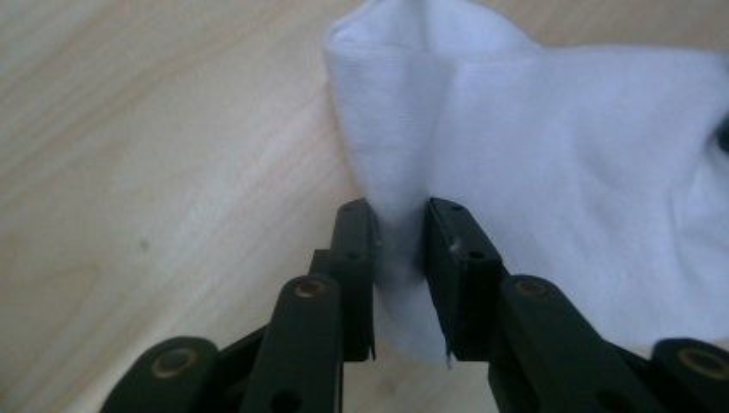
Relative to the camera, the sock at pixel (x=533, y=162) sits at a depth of 10.0 cm.
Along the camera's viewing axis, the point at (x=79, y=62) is 10.7 cm out.
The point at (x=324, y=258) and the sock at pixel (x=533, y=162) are 6.2 cm apart.
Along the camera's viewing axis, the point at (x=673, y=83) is 10.0 cm out.
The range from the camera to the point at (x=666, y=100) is 10.0 cm.
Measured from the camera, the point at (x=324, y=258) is 8.1 cm away.
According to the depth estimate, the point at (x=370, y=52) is 8.8 cm from the camera.
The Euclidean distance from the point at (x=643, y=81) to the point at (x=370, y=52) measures 7.5 cm.
